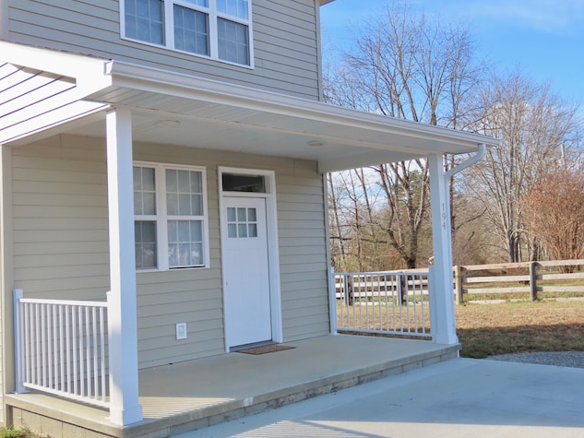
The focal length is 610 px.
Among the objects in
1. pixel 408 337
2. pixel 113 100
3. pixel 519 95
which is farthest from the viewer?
pixel 519 95

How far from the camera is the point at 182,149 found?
698 cm

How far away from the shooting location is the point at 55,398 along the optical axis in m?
5.21

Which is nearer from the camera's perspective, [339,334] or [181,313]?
[181,313]

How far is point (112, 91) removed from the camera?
4.27m

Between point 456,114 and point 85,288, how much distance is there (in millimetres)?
18420

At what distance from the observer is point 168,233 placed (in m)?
6.81

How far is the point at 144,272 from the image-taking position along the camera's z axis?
21.5 feet

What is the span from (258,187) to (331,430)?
394 cm

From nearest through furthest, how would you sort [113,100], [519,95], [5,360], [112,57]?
[113,100] < [5,360] < [112,57] < [519,95]

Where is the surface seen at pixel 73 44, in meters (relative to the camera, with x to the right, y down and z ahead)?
(-2.21, -1.76, 6.13)

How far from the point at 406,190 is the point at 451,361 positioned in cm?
1494

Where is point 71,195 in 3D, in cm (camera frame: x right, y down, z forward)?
(-219, -24, 603)

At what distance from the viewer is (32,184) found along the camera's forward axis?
18.8 feet

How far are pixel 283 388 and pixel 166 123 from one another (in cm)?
264

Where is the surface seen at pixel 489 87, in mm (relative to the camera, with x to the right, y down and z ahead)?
(7317, -4889, 22459)

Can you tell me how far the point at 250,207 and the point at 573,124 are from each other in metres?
18.6

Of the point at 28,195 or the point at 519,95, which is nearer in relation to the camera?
the point at 28,195

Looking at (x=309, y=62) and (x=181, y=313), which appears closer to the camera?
(x=181, y=313)

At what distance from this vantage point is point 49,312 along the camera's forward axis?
5182 millimetres

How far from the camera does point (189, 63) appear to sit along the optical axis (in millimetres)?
7191

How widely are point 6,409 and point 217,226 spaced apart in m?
3.00

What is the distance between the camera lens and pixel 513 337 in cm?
897
